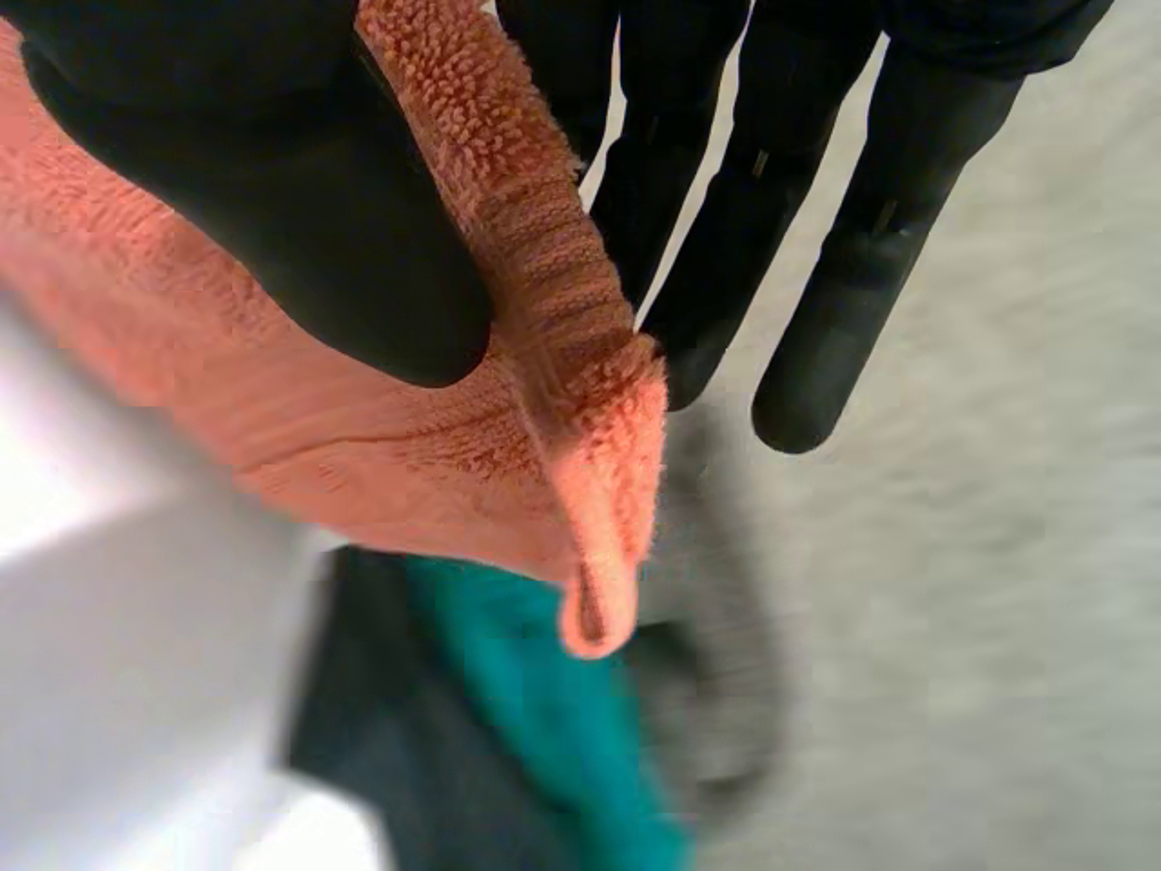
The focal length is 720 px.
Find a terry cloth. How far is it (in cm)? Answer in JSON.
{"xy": [563, 712], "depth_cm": 23.4}
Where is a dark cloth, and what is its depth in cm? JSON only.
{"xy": [389, 730], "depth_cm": 25.9}
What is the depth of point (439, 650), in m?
0.251
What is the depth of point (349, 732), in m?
0.256
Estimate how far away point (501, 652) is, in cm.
23.0
